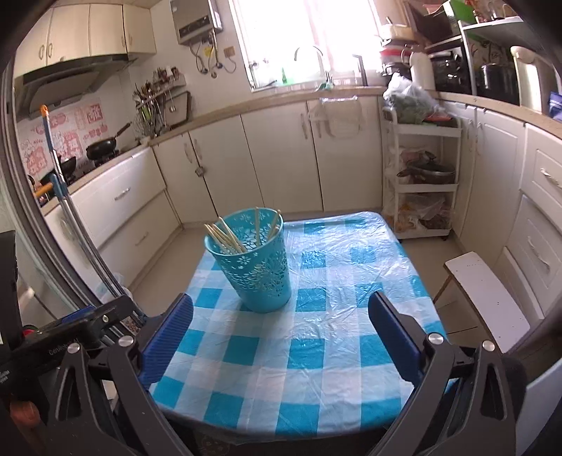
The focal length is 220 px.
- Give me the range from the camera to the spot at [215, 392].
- 25.8 centimeters
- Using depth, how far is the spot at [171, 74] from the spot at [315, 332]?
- 201.8 centimeters
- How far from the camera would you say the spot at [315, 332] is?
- 32.8 centimeters
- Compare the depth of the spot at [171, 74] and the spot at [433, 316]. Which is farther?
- the spot at [171, 74]
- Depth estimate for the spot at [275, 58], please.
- 124.4 centimeters
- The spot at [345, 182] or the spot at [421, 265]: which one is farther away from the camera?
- the spot at [345, 182]
